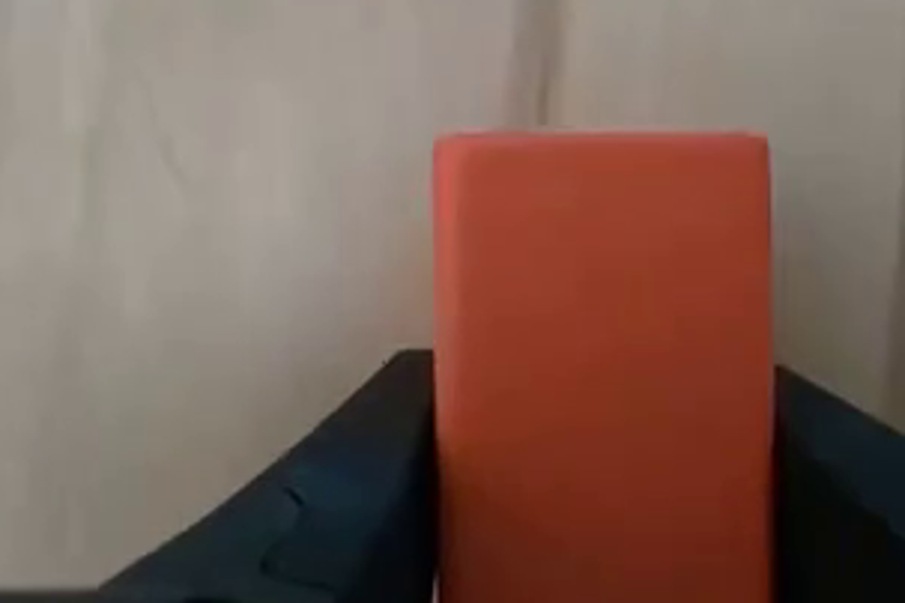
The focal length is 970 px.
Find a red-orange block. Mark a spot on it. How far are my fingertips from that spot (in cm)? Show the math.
Where the fingertips would meet: at (578, 410), depth ≈ 11.0 cm
Red-orange block: at (601, 428), depth ≈ 8.0 cm
Ahead = object depth - fingertip depth = 8.0 - 11.0 = -3.0 cm
Right of the fingertips ≈ -0.1 cm
Down from the fingertips ≈ -0.4 cm
Total distance = √(ahead² + right² + down²) = √((-3.0)² + (-0.1)² + (-0.4)²) = 3.0 cm
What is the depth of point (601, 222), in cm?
8.0
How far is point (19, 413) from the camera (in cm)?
10.7
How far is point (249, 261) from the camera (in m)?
0.108
